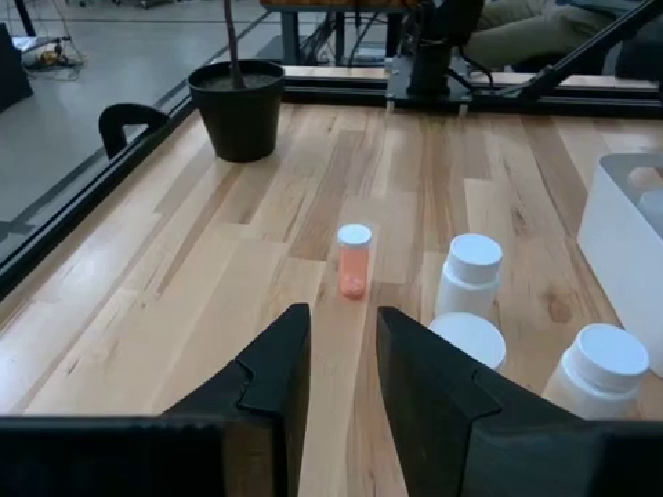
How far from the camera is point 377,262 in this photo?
0.42 meters

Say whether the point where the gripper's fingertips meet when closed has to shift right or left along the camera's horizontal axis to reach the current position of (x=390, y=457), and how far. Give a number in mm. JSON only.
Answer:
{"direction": "right", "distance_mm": 31}

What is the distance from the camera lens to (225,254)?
1.400 ft

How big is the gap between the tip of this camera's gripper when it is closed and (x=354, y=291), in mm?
268

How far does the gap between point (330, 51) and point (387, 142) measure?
228.8 cm

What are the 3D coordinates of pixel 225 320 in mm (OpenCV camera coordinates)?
(-87, 59, 361)

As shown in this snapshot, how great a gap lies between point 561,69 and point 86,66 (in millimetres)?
4016

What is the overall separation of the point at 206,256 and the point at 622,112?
622 millimetres

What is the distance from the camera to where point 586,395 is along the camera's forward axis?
0.26 meters

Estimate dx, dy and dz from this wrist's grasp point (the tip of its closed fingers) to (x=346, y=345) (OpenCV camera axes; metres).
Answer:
(0.006, 0.054, 0.232)

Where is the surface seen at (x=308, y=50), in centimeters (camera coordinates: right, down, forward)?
(-10.6, -90.2, 203.5)

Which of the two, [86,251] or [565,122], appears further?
[565,122]

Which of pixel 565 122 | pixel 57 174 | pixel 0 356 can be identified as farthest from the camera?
pixel 57 174

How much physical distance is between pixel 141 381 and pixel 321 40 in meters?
2.38

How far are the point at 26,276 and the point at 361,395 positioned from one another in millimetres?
328

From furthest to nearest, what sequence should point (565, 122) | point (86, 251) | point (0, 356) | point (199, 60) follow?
1. point (199, 60)
2. point (565, 122)
3. point (86, 251)
4. point (0, 356)

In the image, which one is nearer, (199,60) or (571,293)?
(571,293)

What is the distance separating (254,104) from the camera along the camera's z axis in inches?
20.42

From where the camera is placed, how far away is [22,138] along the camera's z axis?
2.58m

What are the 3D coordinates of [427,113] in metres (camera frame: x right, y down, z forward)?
(0.143, -0.203, 0.682)

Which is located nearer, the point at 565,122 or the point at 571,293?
the point at 571,293

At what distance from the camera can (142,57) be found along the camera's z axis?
12.452 feet

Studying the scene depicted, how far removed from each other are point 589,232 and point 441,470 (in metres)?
0.41

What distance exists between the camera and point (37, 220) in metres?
1.92

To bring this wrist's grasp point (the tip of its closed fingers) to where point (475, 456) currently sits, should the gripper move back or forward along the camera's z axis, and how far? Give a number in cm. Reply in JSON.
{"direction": "back", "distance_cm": 5.5}

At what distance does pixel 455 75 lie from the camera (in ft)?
2.28

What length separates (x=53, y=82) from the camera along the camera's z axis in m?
3.37
